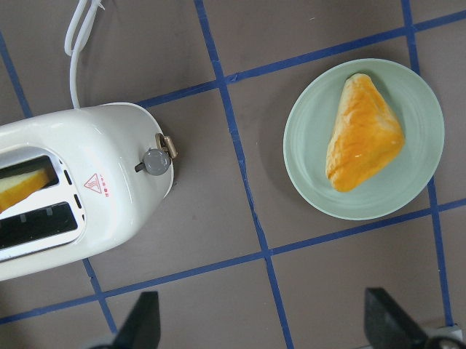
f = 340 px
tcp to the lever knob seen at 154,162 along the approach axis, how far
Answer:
~14.6 cm
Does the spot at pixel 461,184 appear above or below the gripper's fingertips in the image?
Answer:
above
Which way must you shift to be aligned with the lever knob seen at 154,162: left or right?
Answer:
left
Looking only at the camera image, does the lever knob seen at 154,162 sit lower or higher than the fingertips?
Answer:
higher
